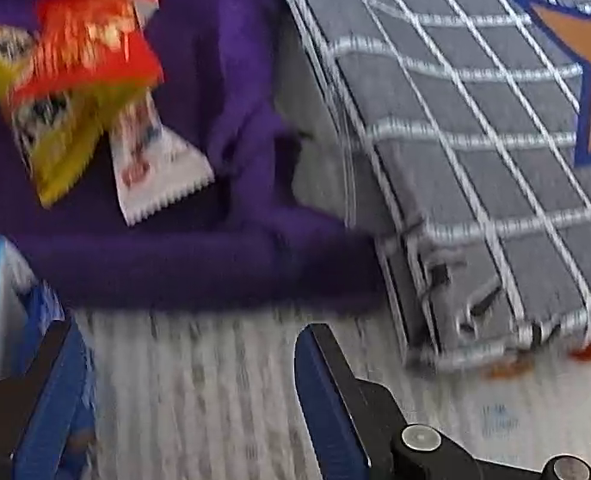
nearer of pixel column 28, row 11 and the fruit-print newspaper seen at column 194, row 389: the fruit-print newspaper seen at column 194, row 389
nearer of pixel column 257, row 93 and pixel column 414, row 440: pixel column 414, row 440
lens-to-small white sachet seen at column 155, row 156 distance: 0.207 m
pixel column 286, row 413 distance from lens: 0.180 m
depth of pixel column 221, row 350: 0.189 m
camera depth of pixel column 65, row 172: 0.203 m
